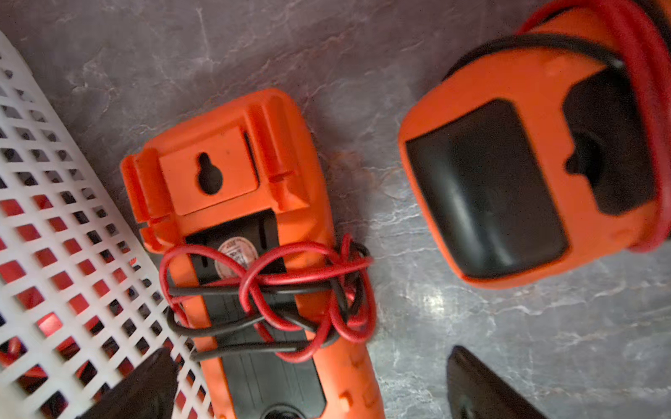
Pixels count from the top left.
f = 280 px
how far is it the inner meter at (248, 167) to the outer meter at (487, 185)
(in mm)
84
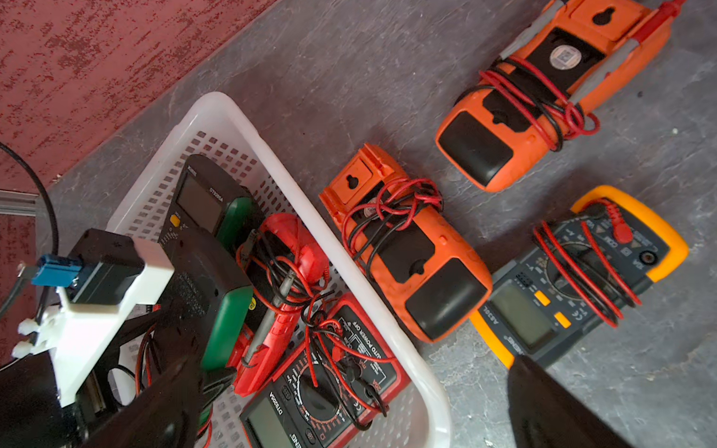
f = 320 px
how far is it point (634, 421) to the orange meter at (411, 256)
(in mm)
191
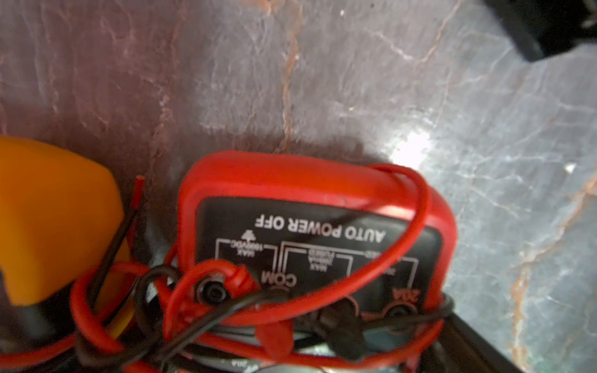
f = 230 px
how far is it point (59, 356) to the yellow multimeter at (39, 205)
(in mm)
42
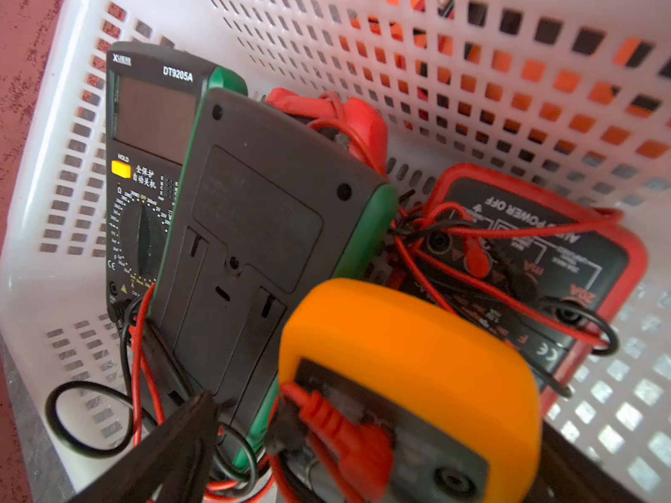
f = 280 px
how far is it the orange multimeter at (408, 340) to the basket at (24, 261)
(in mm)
269
